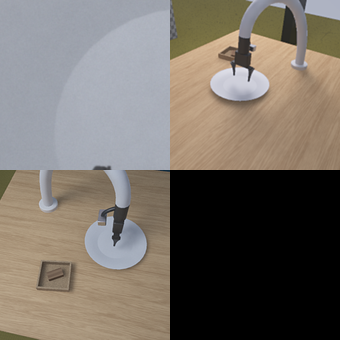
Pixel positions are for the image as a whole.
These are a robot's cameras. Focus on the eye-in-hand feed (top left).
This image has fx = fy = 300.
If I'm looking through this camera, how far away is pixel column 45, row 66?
About 16.2cm
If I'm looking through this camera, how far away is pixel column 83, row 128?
About 16.6cm
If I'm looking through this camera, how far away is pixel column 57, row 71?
About 16.3cm
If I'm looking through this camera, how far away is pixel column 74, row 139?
About 16.9cm
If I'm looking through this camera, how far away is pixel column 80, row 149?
About 16.9cm
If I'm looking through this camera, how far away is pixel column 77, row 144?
About 16.9cm
